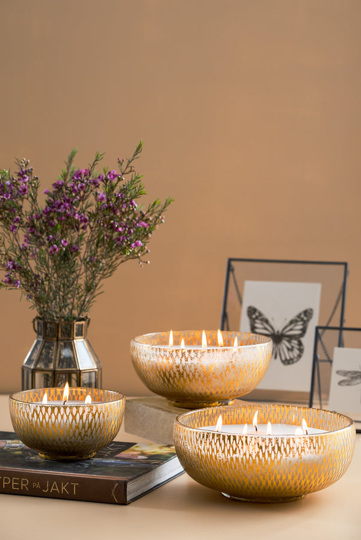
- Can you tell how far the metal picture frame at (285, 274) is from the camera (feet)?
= 6.8
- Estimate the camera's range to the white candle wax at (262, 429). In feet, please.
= 4.4
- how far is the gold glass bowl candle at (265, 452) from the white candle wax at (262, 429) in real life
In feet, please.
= 0.4
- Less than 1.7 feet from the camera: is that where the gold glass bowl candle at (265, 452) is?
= no
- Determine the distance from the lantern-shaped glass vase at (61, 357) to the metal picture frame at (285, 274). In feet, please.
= 2.1
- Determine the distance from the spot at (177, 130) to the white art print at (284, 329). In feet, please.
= 1.6
